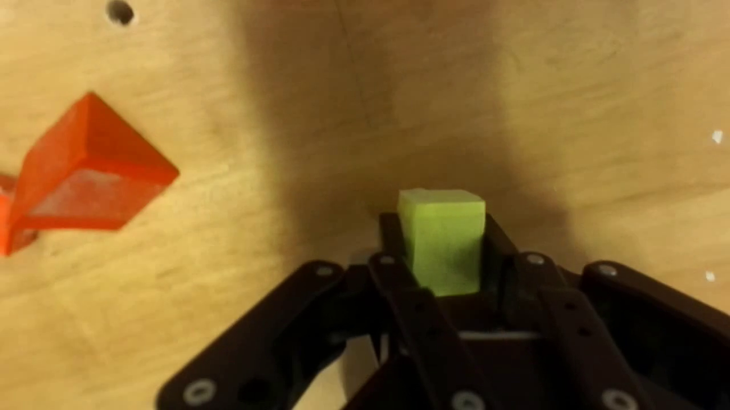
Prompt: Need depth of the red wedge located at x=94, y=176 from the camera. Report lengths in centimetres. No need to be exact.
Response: 14 cm

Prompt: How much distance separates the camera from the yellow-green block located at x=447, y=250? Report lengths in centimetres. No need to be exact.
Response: 15 cm

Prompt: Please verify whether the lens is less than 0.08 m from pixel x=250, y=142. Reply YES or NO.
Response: NO

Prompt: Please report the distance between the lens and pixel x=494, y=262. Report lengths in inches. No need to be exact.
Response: 6 in

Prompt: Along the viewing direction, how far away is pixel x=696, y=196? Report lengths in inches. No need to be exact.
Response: 8 in

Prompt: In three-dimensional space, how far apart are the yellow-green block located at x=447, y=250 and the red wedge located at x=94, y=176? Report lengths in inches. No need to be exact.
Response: 5 in

